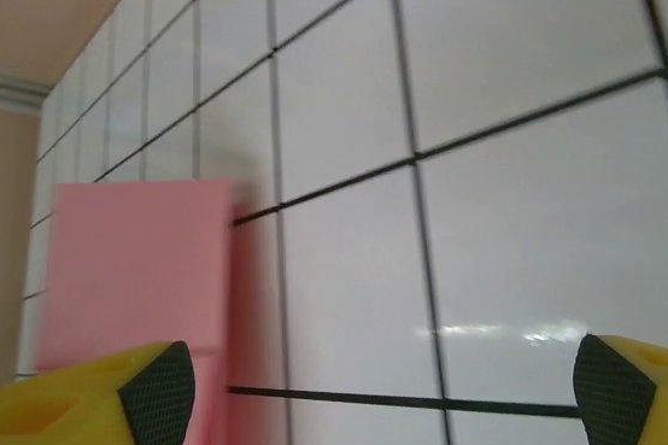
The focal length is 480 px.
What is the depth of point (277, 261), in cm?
26.7
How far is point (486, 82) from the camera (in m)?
0.19
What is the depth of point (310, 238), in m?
0.25
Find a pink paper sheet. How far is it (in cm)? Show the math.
Location: (139, 249)
Opposite edges: (42, 321), (225, 327)
Span in pixels = √((225 − 42)² + (327 − 321)²) = 183 px
Real span ≈ 10.3 cm
Distance = focal length × real span ÷ span in pixels = 480 × 10.3 ÷ 183 = 27.0 cm
